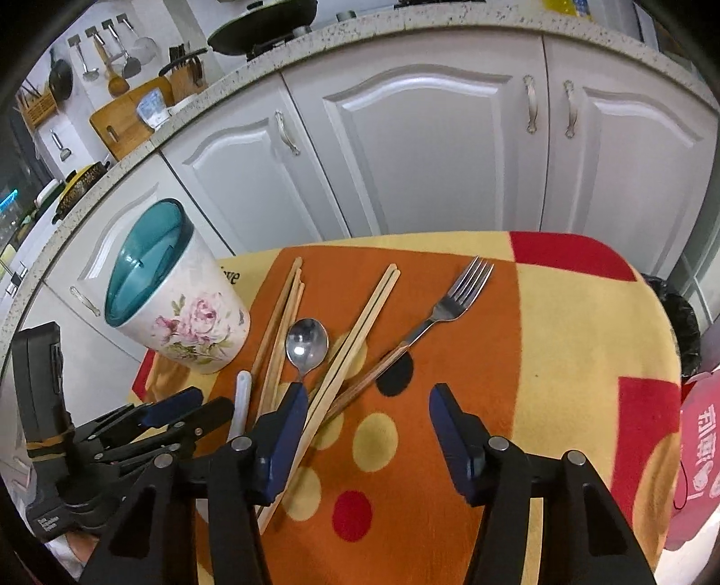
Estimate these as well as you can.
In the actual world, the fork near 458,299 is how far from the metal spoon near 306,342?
About 0.124 meters.

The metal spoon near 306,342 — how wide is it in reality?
About 0.036 meters.

